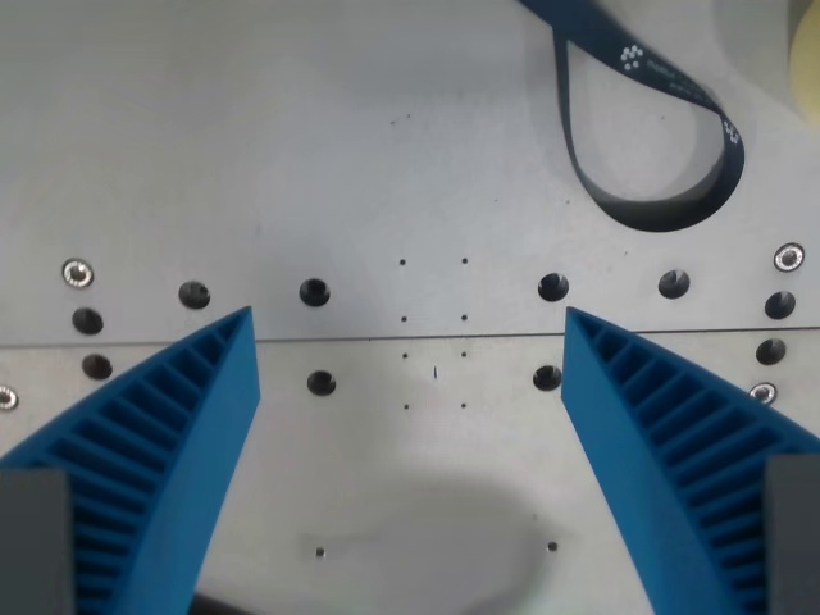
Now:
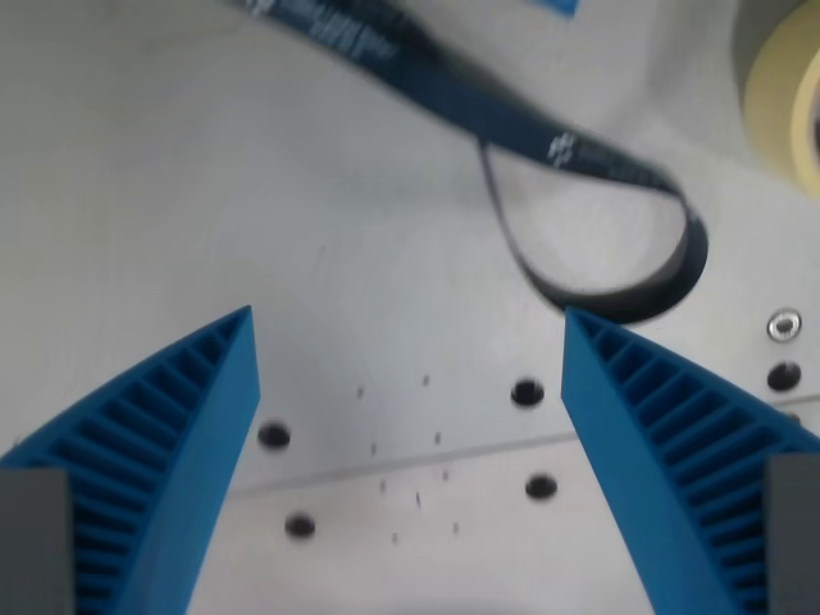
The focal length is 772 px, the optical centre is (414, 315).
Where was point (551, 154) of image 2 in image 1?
[622, 59]
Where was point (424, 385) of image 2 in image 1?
[461, 266]
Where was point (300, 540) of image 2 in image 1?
[321, 396]
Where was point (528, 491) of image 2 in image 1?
[536, 382]
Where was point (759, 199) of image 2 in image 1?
[790, 135]
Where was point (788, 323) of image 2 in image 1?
[793, 256]
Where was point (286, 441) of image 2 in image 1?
[324, 301]
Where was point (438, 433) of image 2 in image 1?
[465, 313]
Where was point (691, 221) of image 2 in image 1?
[730, 145]
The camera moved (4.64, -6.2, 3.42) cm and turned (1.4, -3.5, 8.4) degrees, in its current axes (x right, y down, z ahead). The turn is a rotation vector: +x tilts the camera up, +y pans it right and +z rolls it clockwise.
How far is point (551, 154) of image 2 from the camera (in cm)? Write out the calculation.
Match in image 1: (622, 59)
Lens distortion: small
Corrected for the turn = (622, 59) rotated by (-1.4, 3.5, -8.4) degrees = (632, 44)
Shift in y = 44 - 154 = -110 px
Pixels from centre = 44 - 315 = -271 px
Depth = (focal length · move down - pixels from centre · move ahead) / shift = (772 · (-6.2) - (-271) · 3.42) / (-110) = (-4786.4 - (-926.82)) / (-110) = -3859.58 / (-110) = 35.1 cm
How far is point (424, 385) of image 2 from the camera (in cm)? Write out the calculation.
Match in image 1: (461, 266)
Lens distortion: small
Corrected for the turn = (461, 266) rotated by (-1.4, 3.5, -8.4) degrees = (502, 275)
Shift in y = 275 - 385 = -110 px
Pixels from centre = 275 - 315 = -40 px
Depth = (focal length · move down - pixels from centre · move ahead) / shift = (772 · (-6.2) - (-40) · 3.42) / (-110) = (-4786.4 - (-136.8)) / (-110) = -4649.6 / (-110) = 42.3 cm
